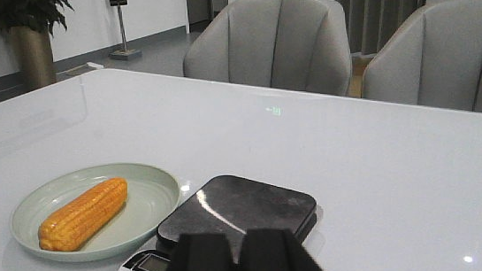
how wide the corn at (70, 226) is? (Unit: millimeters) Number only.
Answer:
45
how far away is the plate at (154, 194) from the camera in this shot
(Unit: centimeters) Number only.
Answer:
57.3
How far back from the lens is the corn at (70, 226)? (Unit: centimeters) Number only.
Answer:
46.6
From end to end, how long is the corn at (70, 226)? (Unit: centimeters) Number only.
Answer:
12.1
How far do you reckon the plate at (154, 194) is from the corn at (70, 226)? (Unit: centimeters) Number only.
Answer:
13.1
